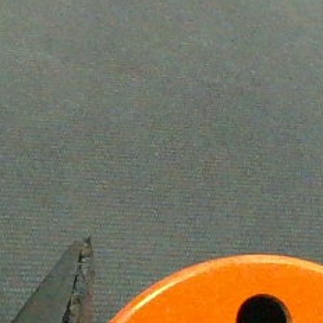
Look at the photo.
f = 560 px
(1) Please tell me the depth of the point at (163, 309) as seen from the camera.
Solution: 2.6 inches
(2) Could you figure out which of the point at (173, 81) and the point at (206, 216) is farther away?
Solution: the point at (173, 81)
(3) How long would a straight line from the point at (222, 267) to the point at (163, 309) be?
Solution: 0.3 inches
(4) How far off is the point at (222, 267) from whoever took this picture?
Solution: 2.7 inches
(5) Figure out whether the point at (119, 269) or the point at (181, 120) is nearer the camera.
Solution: the point at (119, 269)
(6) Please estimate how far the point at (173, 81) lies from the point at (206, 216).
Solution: 3.6 inches
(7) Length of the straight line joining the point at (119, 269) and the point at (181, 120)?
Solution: 3.8 inches
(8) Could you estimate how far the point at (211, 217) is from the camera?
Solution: 11.1 inches
